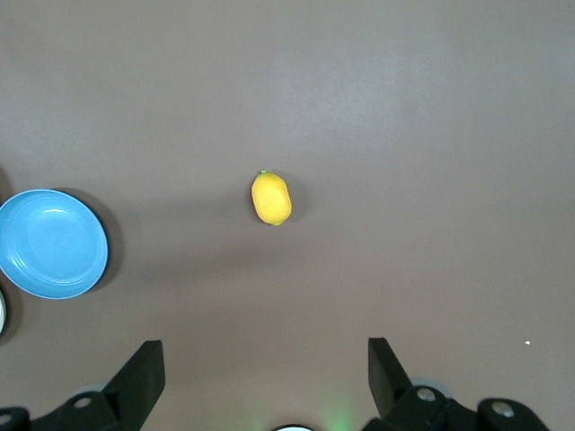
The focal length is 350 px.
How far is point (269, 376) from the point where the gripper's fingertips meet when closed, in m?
0.575

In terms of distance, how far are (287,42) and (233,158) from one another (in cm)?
20.5

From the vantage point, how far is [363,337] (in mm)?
661

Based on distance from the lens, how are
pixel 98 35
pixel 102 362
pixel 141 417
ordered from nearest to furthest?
pixel 141 417, pixel 98 35, pixel 102 362

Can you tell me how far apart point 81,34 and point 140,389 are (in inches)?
24.36

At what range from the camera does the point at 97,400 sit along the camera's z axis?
4.07 inches

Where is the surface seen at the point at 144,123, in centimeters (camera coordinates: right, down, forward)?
(-24.3, -15.6, 57.8)

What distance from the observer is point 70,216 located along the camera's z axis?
59.9 centimetres

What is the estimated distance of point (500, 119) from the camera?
1.891 feet

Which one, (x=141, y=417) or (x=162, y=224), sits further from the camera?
(x=162, y=224)

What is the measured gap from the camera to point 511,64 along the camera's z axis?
0.558m

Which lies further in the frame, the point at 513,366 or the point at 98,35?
the point at 513,366

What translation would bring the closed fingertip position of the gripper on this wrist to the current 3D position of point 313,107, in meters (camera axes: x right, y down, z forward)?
(0.049, -0.241, 0.409)

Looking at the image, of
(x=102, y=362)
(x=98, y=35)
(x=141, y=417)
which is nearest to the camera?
(x=141, y=417)

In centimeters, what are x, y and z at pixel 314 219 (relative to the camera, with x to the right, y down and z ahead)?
(4.3, 0.4, 61.3)

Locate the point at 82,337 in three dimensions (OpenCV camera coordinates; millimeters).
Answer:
(-398, 231, 662)

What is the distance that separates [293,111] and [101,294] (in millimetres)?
484

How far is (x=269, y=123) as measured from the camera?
0.579 m

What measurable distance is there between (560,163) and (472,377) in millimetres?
431

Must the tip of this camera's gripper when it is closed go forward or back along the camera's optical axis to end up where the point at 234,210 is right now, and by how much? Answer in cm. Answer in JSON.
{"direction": "forward", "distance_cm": 44.6}

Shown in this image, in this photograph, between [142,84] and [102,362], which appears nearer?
[142,84]

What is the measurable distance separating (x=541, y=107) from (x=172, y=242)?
67.0cm

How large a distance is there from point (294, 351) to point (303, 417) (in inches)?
6.01

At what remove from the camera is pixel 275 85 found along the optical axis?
566 mm

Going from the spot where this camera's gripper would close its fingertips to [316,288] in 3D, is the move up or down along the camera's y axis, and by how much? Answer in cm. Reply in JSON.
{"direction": "down", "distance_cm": 7.2}

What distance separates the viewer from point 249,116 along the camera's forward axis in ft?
1.890

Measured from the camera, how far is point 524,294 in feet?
2.110
